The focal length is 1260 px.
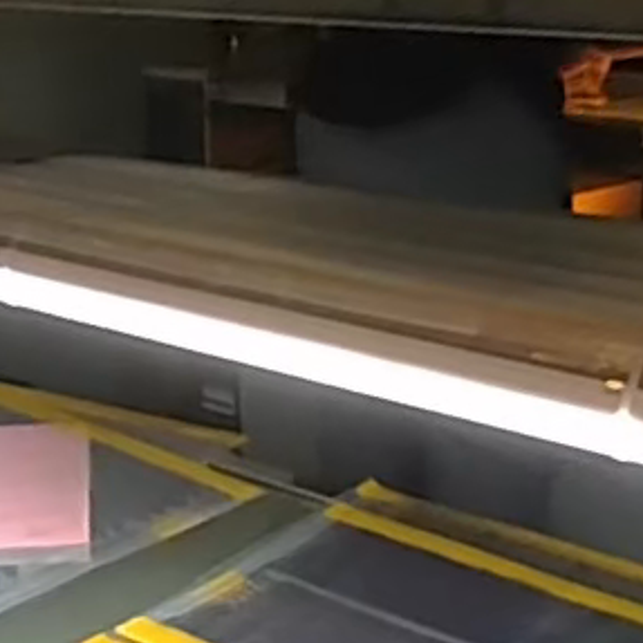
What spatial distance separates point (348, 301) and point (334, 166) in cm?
129.1

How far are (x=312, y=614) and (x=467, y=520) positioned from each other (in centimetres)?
23.0

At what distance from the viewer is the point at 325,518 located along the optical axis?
1.237 meters

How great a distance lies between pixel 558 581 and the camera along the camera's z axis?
3.688 feet

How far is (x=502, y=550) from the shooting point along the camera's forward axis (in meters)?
1.172

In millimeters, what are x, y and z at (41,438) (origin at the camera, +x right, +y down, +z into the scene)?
(-322, 134, 1450)

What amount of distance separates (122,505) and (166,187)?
32.4 cm

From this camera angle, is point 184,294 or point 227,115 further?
point 227,115

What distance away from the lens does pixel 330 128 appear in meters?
2.085

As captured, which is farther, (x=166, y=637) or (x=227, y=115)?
(x=227, y=115)

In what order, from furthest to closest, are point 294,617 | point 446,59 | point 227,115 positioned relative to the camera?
point 227,115
point 446,59
point 294,617

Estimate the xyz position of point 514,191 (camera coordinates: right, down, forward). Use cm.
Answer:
(30.3, -20.2, 201.2)

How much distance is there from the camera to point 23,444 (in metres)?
1.428

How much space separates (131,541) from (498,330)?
569mm

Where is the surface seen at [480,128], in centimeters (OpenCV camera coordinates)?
(25.0, -29.9, 202.3)

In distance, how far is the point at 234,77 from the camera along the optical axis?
8.260 ft

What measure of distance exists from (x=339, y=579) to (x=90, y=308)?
35.0cm

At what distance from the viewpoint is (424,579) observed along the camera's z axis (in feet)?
3.754

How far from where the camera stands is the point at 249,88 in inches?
98.75

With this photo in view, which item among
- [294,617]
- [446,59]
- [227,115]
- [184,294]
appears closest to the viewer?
[184,294]

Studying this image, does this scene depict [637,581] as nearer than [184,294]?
No

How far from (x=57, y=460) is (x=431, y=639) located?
0.541 meters

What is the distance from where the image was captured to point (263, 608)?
1040 millimetres
